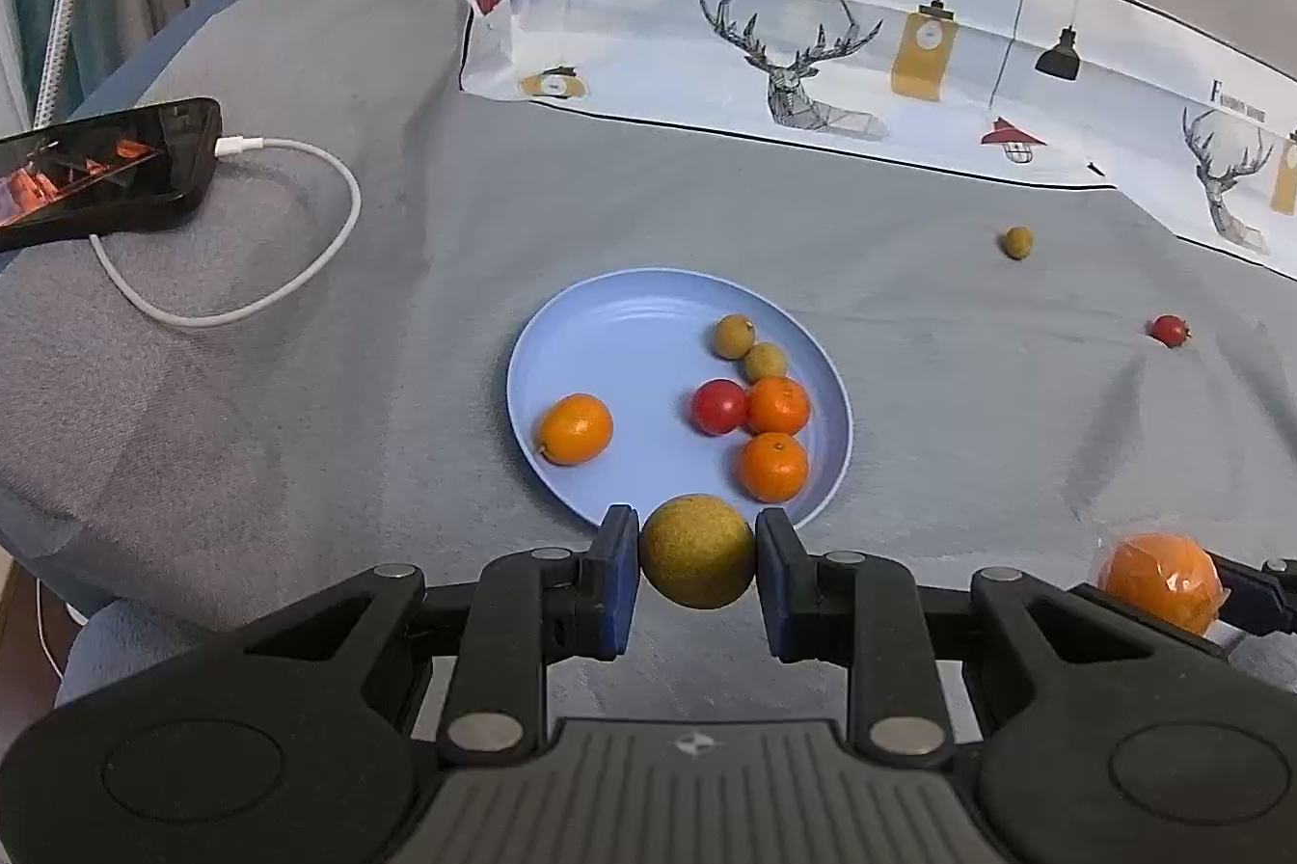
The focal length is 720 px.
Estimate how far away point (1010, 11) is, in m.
0.656
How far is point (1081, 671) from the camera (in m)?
0.066
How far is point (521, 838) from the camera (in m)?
0.046
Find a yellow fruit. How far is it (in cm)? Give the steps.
Location: (697, 543)
Opposite edges: (697, 495), (697, 608)
Size in the image = 608 - 495 = 113 px
Physical size ≈ 2.1 cm
Distance = focal length × physical size / size in the image = 720 × 2.1 / 113 = 13.4 cm
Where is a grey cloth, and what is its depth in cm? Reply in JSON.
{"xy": [226, 473], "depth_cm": 22.9}
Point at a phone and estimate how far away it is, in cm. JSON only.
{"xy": [140, 169], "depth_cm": 22.1}
